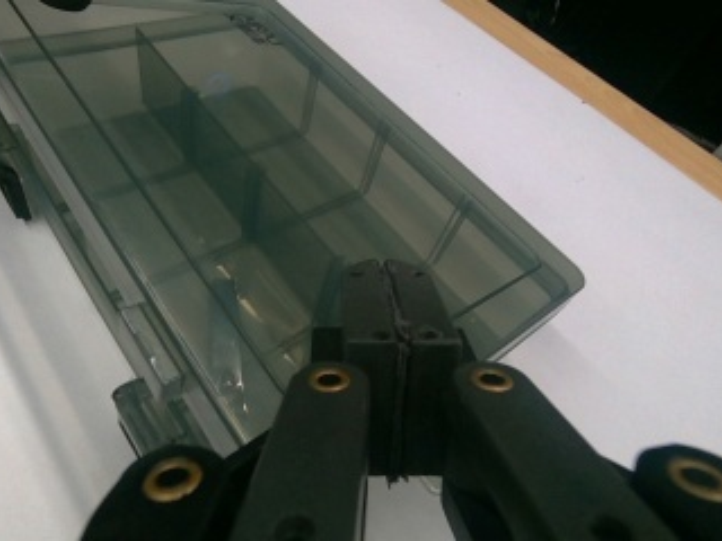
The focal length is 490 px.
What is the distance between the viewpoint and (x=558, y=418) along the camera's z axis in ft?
0.203

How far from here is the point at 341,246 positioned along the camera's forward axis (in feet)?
0.691

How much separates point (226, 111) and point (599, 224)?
0.672 feet

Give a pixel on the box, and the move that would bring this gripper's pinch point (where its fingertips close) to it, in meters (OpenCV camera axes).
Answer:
[235, 170], offset (-0.051, -0.045, 0.071)

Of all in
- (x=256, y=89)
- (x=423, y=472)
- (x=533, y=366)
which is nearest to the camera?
(x=423, y=472)

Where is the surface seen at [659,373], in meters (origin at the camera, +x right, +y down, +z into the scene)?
(0.128, 0.044, 0.214)

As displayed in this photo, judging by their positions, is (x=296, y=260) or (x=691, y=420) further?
(x=691, y=420)

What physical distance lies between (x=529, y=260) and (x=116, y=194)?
163 millimetres

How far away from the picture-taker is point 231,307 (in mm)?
179

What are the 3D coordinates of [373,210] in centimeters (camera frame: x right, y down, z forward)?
(0.6, -2.8, 22.8)

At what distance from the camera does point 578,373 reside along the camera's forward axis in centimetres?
20.3

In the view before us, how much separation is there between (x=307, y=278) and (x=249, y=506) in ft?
0.427

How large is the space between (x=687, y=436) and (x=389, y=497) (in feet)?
0.417

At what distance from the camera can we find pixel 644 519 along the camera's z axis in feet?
0.157

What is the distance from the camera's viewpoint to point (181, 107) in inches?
7.87

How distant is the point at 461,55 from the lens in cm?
34.9

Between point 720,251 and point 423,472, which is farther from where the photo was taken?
point 720,251

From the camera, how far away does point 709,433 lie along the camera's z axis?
201 mm
